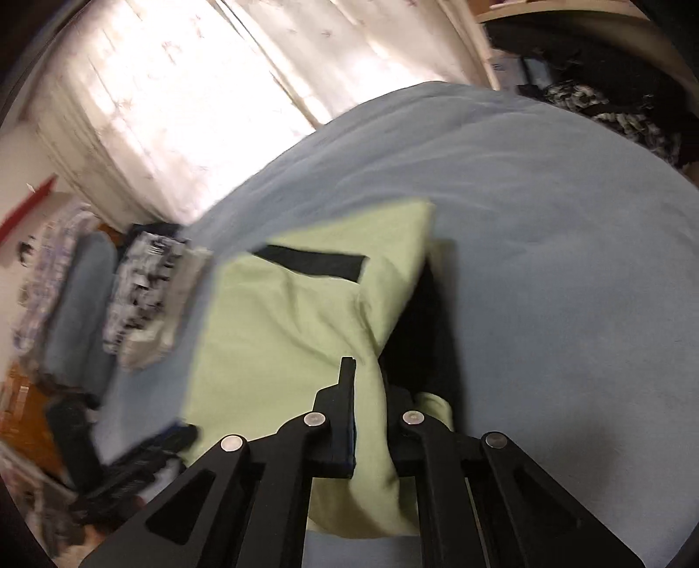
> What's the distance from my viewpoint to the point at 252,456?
The camera is 68 mm from the point at 252,456.
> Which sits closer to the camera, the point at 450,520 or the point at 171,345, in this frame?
The point at 450,520, by the look of it.
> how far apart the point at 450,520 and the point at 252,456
Somewhere around 59 mm.
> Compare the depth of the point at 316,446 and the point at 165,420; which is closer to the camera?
The point at 316,446 is in front.
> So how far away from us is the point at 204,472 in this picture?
I'd say 54 mm.
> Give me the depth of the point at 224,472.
55 mm.
